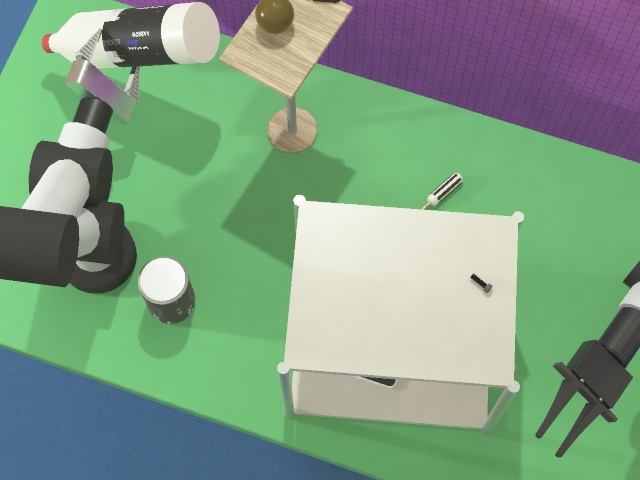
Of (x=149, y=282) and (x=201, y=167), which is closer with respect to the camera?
(x=149, y=282)

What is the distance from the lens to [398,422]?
5.753 feet

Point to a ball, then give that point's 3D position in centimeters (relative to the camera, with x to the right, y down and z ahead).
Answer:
[274, 15], at (-6.1, -30.2, 158.4)

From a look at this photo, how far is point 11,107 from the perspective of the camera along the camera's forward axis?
1942 millimetres

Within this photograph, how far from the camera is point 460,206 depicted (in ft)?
6.157

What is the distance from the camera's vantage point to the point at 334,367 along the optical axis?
150.0 centimetres

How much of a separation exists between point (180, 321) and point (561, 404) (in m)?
0.635

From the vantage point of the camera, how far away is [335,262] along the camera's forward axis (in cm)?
155.0

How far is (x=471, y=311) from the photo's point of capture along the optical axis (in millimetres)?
1525

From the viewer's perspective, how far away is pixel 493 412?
162.1 centimetres

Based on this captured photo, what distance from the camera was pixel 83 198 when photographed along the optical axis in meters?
1.639

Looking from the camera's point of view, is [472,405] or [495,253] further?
[472,405]

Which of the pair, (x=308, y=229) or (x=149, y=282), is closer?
(x=308, y=229)

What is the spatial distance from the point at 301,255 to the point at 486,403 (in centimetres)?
40.5

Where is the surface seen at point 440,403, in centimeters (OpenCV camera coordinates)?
(17.9, 24.3, 175.4)

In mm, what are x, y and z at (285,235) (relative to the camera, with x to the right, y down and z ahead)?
(-54, -7, 1861)

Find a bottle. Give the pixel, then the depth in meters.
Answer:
(142, 35), 1.729 meters

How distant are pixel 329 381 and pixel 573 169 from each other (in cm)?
52.8

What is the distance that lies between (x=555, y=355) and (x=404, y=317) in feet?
1.225
